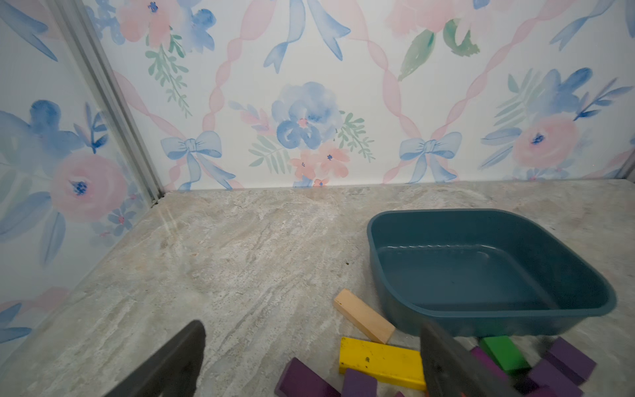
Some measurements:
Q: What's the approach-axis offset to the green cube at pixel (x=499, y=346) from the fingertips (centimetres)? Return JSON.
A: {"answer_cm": 8.3}
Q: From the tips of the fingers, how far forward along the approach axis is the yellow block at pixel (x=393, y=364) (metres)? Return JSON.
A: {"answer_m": 0.070}
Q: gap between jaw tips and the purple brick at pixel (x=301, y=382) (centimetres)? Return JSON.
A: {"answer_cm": 16.7}
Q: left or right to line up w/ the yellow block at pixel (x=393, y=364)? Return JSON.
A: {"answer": "right"}
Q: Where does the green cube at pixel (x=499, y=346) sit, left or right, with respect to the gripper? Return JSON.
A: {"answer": "right"}
